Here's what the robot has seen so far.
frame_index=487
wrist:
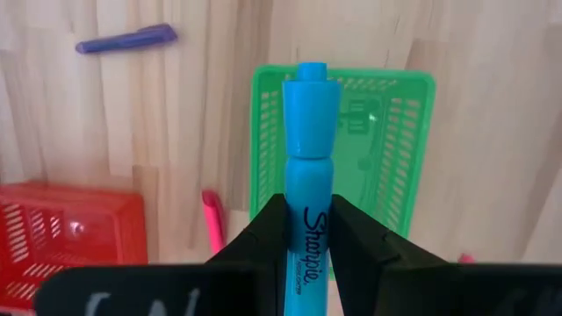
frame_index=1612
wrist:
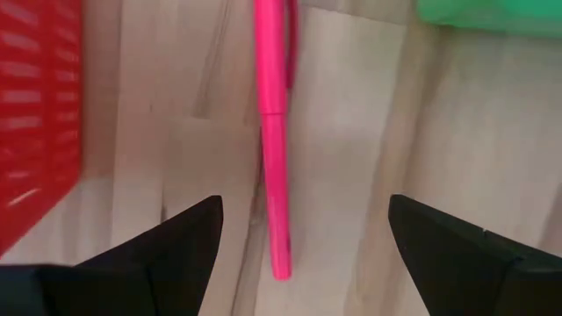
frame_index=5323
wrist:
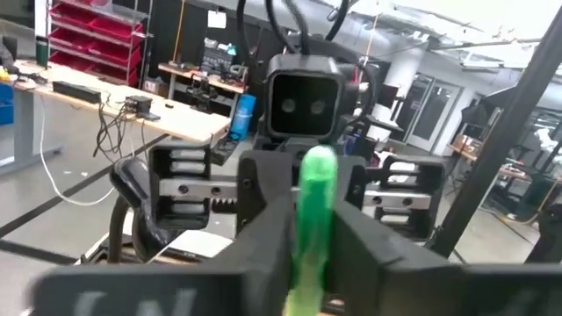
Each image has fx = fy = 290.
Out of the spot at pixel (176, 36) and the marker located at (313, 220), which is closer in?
the marker located at (313, 220)
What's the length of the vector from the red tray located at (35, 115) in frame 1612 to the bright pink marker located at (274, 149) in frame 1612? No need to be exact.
about 0.08 m
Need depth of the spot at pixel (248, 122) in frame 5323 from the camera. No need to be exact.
about 4.13 m
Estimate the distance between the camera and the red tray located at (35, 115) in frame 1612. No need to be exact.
about 0.08 m
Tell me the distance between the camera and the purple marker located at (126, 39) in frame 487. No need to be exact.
about 0.23 m
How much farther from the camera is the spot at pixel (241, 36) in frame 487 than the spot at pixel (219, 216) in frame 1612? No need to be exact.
0.13 m
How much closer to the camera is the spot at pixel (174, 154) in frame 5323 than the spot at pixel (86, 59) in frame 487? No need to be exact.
0.07 m
